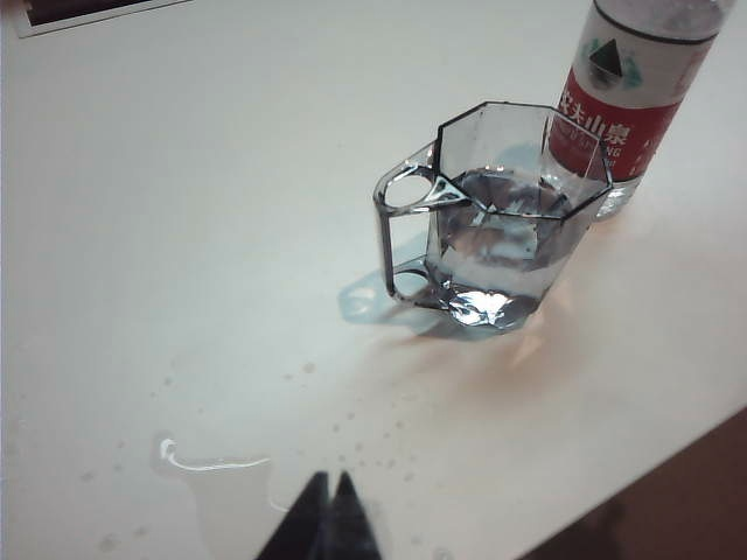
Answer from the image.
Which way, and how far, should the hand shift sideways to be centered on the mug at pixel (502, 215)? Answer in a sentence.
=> That's 0.058 m right.
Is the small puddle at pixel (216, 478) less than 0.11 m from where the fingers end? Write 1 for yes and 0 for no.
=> 0
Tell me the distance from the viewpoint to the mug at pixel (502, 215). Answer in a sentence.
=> I'd estimate 0.225 m.
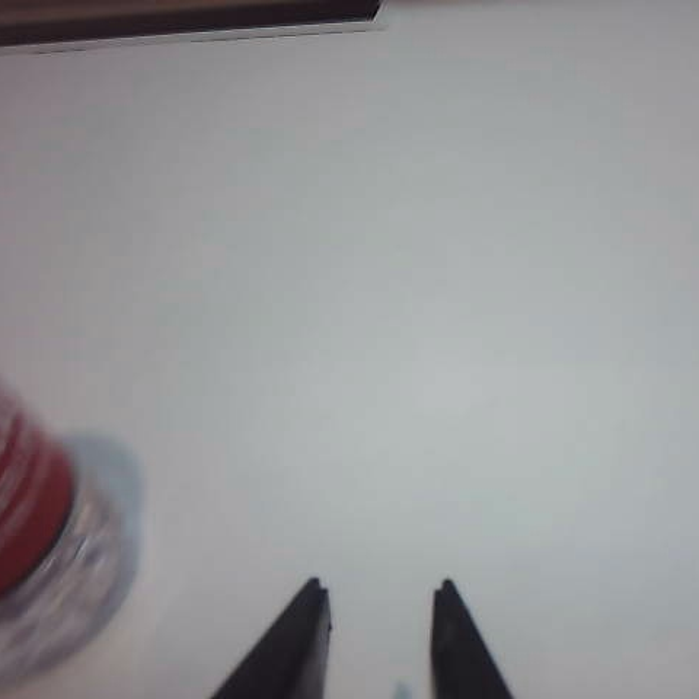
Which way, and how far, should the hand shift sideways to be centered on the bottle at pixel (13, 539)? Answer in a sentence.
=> That's 0.091 m left.
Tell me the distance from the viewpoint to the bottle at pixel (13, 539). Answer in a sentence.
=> I'd estimate 0.153 m.
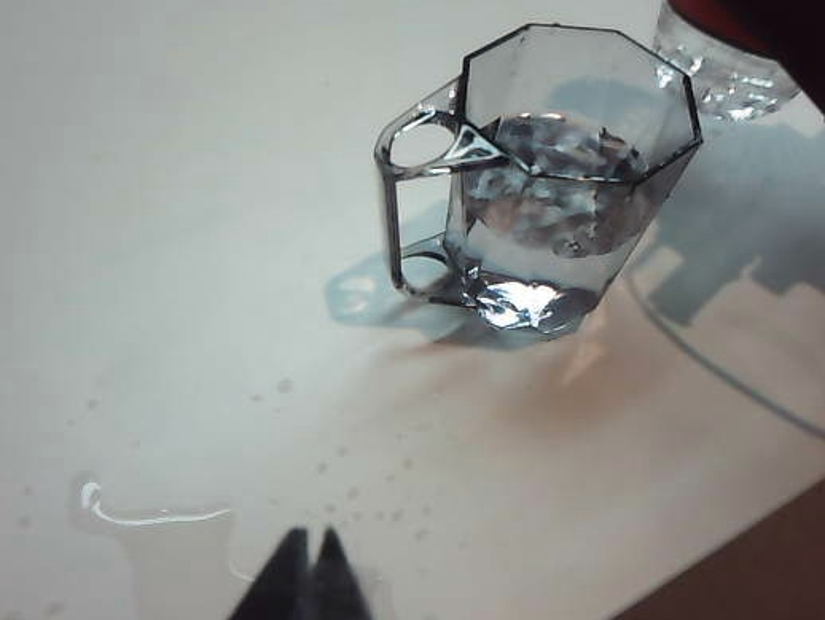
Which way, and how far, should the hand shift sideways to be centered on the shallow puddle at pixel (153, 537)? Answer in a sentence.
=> That's 0.072 m left.
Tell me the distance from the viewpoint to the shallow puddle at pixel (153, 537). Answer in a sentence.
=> I'd estimate 0.253 m.
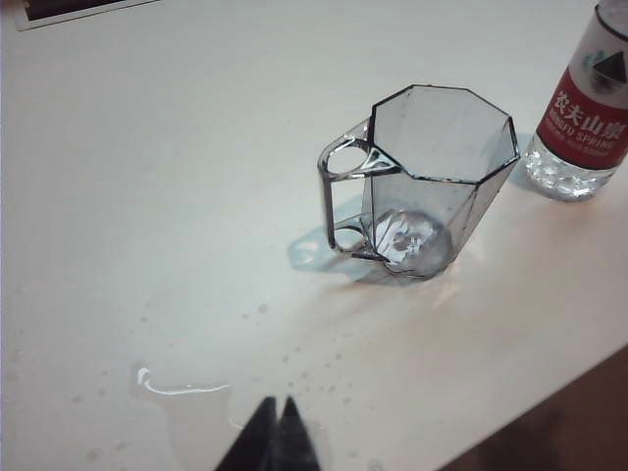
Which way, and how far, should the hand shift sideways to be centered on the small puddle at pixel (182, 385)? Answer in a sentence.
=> That's 0.073 m left.
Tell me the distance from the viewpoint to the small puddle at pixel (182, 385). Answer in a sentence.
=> I'd estimate 0.258 m.
